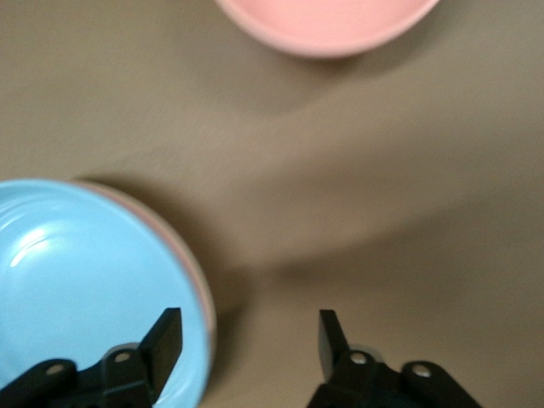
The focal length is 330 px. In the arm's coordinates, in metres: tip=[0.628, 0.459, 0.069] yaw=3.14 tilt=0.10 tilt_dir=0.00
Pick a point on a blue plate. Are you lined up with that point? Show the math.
Blue plate: pixel (89, 276)
Spot straight below the gripper: (268, 276)
Offset right in the image ≈ -0.125 m
Offset up in the image ≈ 0.003 m
Image right, in the arm's axes = (cos(yaw), sin(yaw)) = (cos(3.14), sin(3.14)) = (-1.000, 0.002)
Image up, in the arm's axes = (-sin(yaw), cos(yaw)) = (-0.002, -1.000)
Move = offset right × image right + offset up × image up = -0.125 × (-1.000, 0.002) + 0.003 × (-0.002, -1.000) = (0.125, -0.003) m
Goal = tip + move = (0.628, 0.459) + (0.125, -0.003) = (0.753, 0.456) m
Distance to move = √(0.125² + (-0.003)²) = 0.125 m
Lined up (within 0.02 m)? 0.125 ≥ 0.02, so no
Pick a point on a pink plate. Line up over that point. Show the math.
Pink plate: pixel (321, 29)
Spot straight below the gripper: (268, 276)
Offset right in the image ≈ 0.037 m
Offset up in the image ≈ 0.161 m
Image right, in the arm's axes = (cos(yaw), sin(yaw)) = (cos(3.14), sin(3.14)) = (-1.000, 0.002)
Image up, in the arm's axes = (-sin(yaw), cos(yaw)) = (-0.002, -1.000)
Move = offset right × image right + offset up × image up = 0.037 × (-1.000, 0.002) + 0.161 × (-0.002, -1.000) = (-0.037, -0.161) m
Goal = tip + move = (0.628, 0.459) + (-0.037, -0.161) = (0.591, 0.298) m
Distance to move = √((-0.037)² + (-0.161)²) = 0.165 m
Lined up already (within 0.02 m)? 0.165 ≥ 0.02, so no
